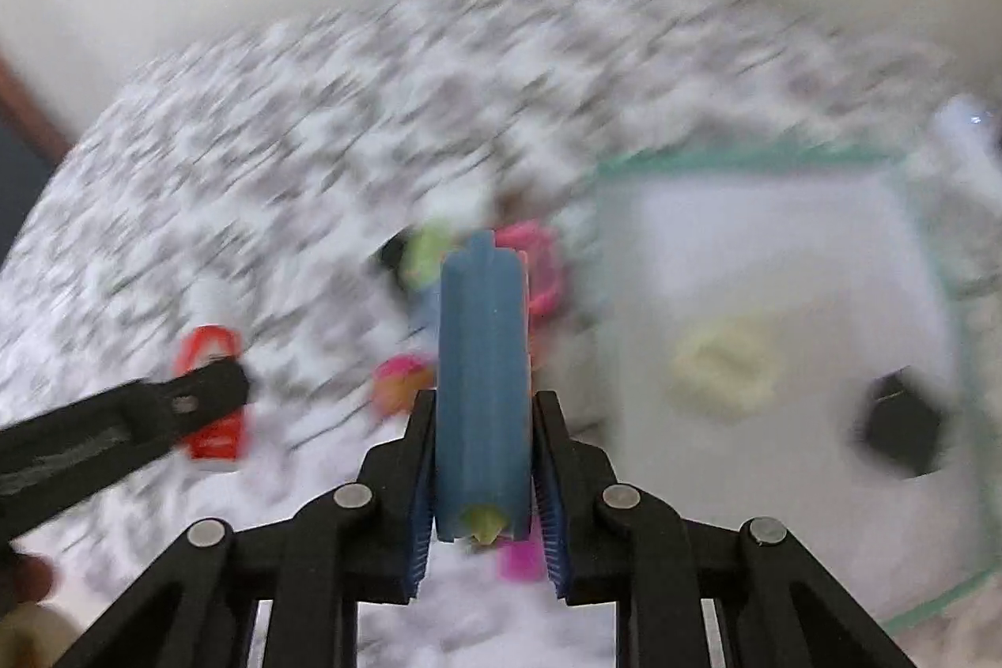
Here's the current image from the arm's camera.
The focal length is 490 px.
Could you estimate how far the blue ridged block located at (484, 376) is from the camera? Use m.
Approximately 0.102 m.
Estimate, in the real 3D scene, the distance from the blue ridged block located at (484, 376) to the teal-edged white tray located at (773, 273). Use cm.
Just about 23.4 cm.
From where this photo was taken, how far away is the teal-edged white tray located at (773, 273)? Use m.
Its depth is about 0.255 m.
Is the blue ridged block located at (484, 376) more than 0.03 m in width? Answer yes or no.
no
